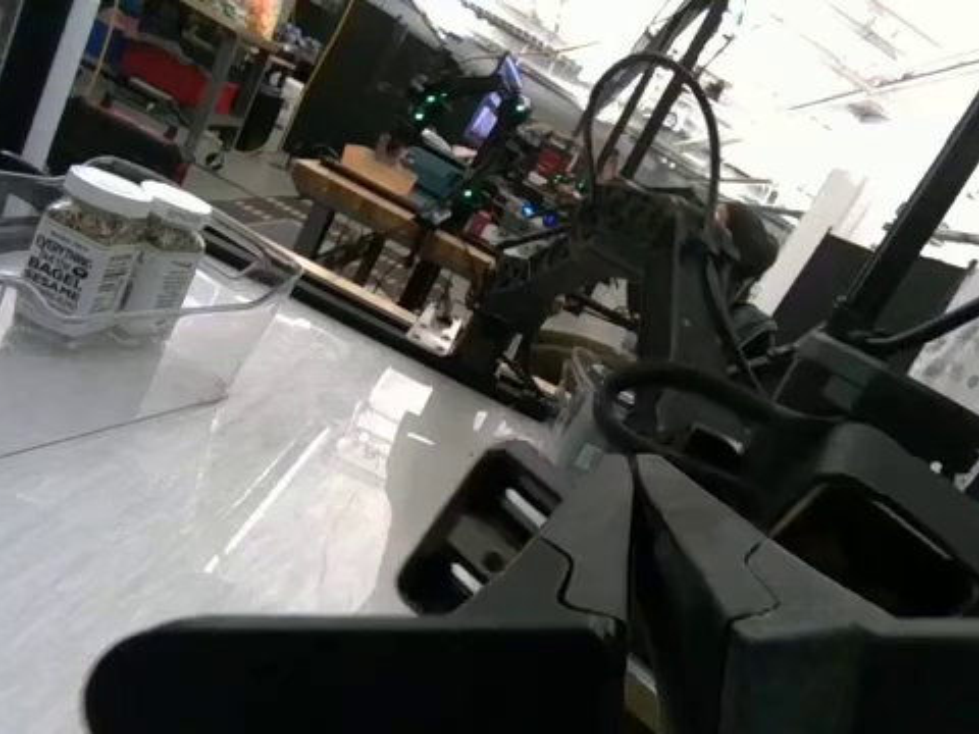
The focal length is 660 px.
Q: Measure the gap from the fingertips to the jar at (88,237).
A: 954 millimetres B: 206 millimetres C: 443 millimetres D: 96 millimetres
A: C
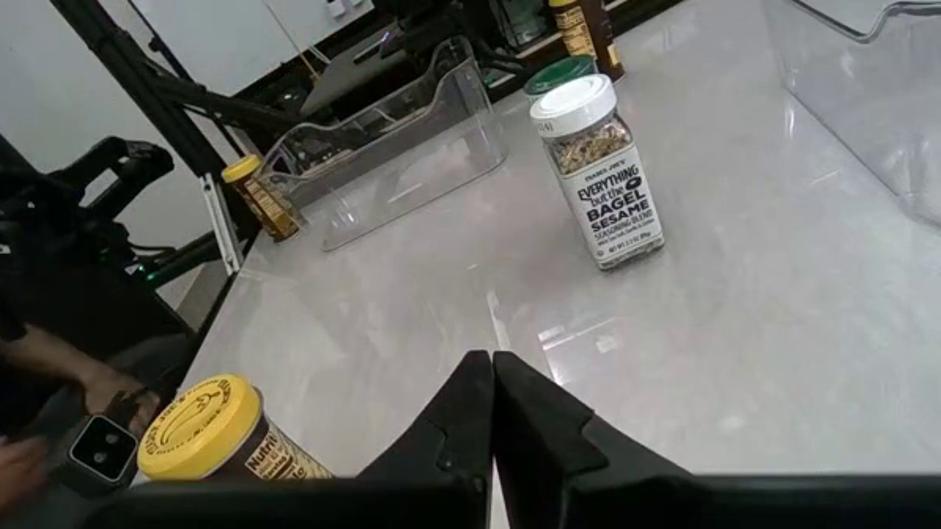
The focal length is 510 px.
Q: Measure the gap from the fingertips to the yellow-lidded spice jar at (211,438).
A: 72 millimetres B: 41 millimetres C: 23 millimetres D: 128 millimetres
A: D
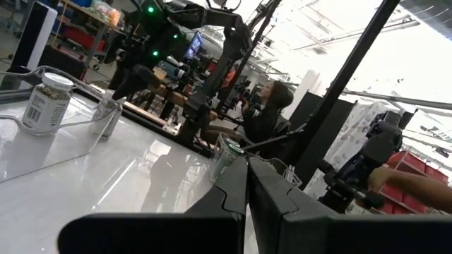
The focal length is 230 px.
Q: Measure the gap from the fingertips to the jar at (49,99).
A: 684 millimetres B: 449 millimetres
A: B
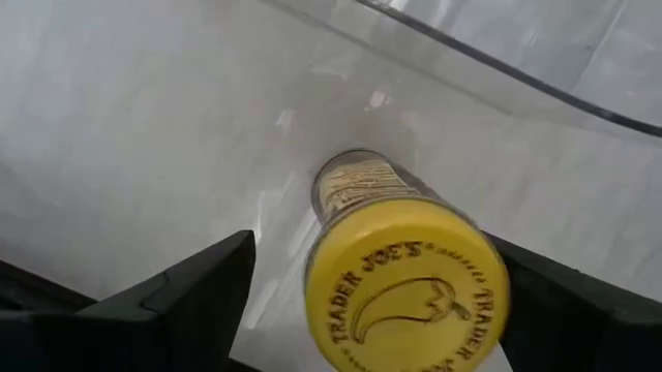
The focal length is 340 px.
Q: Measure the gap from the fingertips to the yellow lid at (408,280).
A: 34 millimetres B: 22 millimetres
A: A
